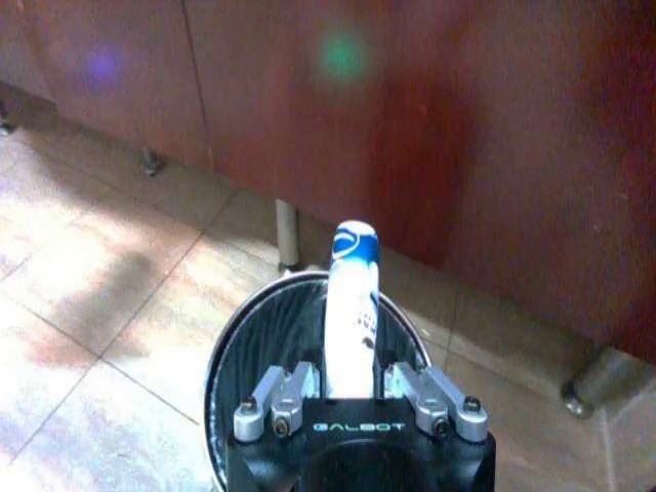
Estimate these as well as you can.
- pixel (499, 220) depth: 48.0 cm
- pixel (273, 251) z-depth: 87.9 cm
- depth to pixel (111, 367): 66.6 cm
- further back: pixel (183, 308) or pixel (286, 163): pixel (183, 308)
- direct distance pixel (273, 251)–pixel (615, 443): 78.2 cm
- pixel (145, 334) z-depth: 71.4 cm
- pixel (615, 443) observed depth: 62.2 cm
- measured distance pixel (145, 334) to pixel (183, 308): 8.8 cm
